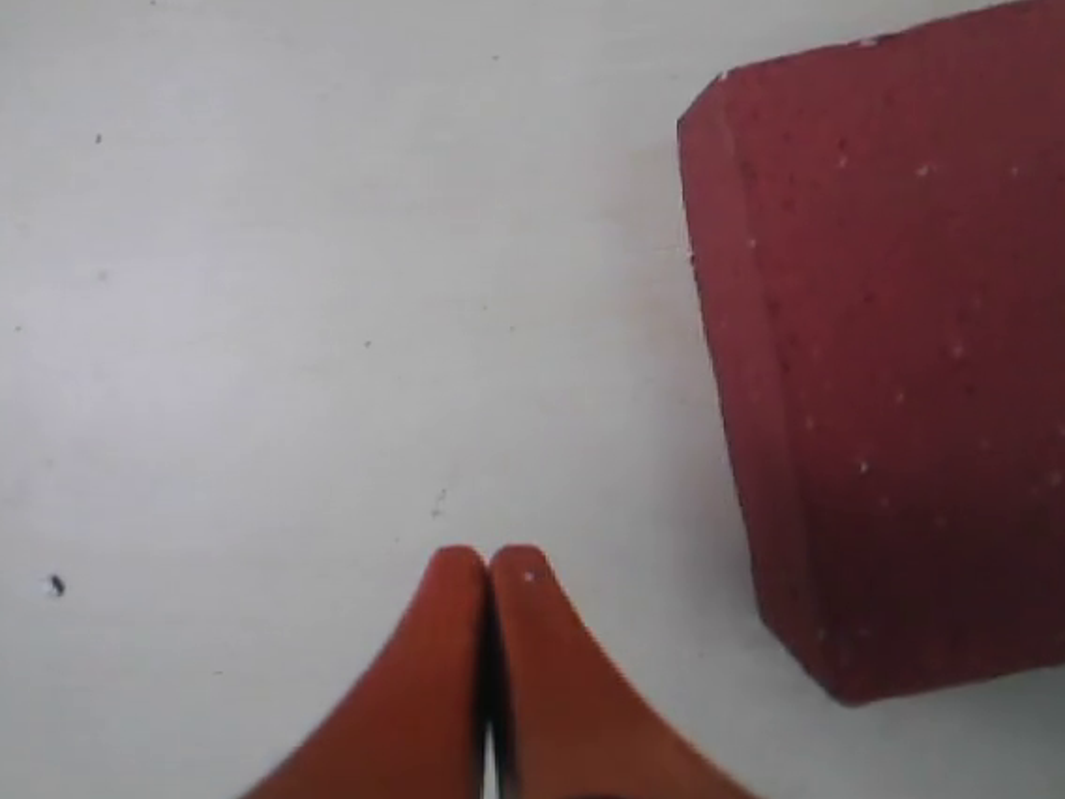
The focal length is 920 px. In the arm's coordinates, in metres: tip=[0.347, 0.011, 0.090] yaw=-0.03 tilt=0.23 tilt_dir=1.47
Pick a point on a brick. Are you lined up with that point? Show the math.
Brick: pixel (882, 186)
Going straight down, the gripper lands at: (477, 450)
Error right in the picture ~ 0.073 m
Error up in the picture ~ 0.059 m
Picture right, in the arm's axes = (cos(yaw), sin(yaw)) = (cos(-0.03), sin(-0.03)) = (1.000, -0.030)
Picture up, in the arm's axes = (-sin(yaw), cos(yaw)) = (0.030, 1.000)
Move = error right * picture right + error up * picture up = 0.073 * (1.000, -0.030) + 0.059 * (0.030, 1.000) = (0.075, 0.057) m
New position = tip + move = (0.347, 0.011) + (0.075, 0.057) = (0.422, 0.068) m
Distance to move = sqrt(0.075**2 + 0.057**2) = 0.094 m
Lined up (within 0.02 m)? 0.094 >= 0.02, so no
